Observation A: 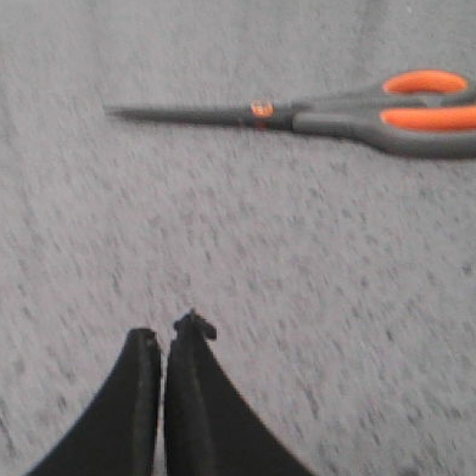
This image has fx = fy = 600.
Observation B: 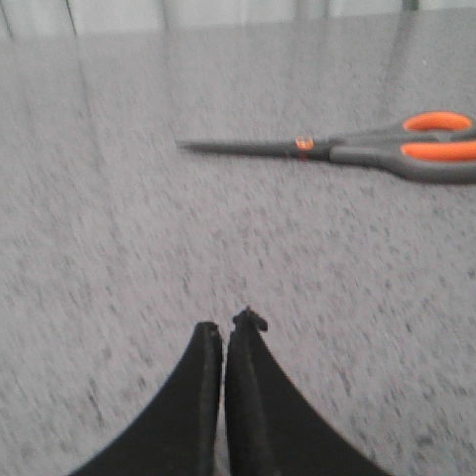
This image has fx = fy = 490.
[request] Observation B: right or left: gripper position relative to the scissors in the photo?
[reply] left
